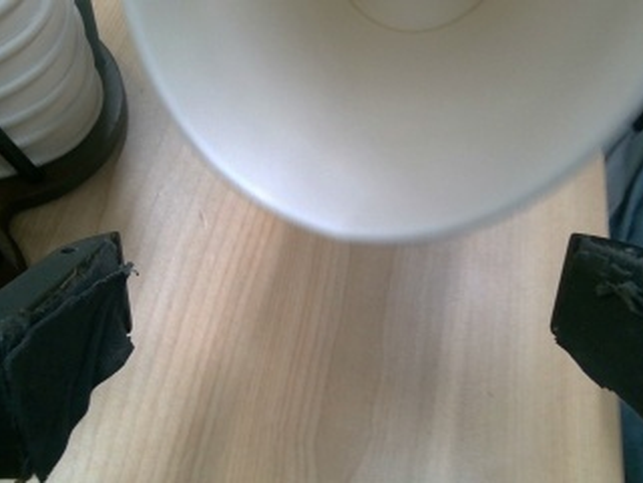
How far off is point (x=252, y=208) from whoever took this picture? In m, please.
Approx. 0.204 m
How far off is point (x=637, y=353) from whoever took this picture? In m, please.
Approx. 0.070 m
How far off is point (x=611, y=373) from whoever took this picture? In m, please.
Approx. 0.075 m
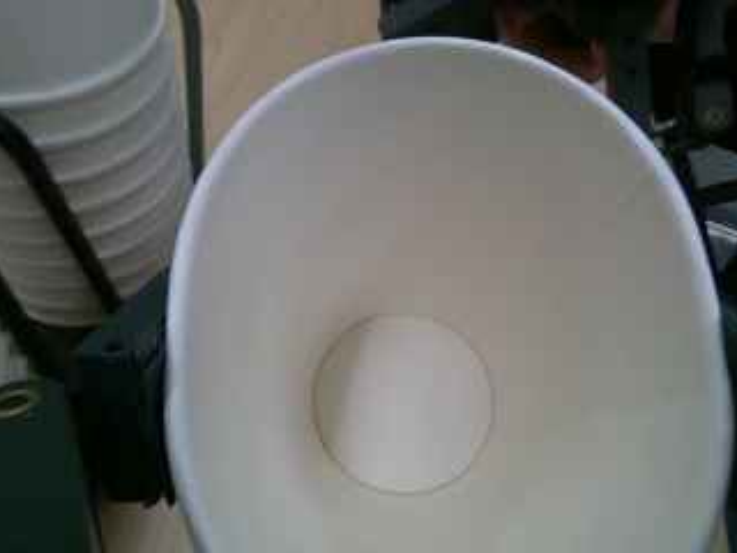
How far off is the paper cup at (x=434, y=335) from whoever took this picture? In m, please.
Approx. 0.163 m
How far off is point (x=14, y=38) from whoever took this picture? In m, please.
Approx. 0.117 m
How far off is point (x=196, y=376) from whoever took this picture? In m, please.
Approx. 0.075 m
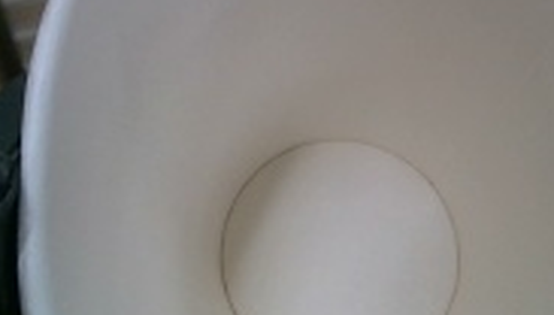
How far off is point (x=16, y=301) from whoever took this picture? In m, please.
Approx. 0.074 m
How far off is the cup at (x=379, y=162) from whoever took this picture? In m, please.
Approx. 0.163 m
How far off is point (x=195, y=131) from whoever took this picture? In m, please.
Approx. 0.124 m
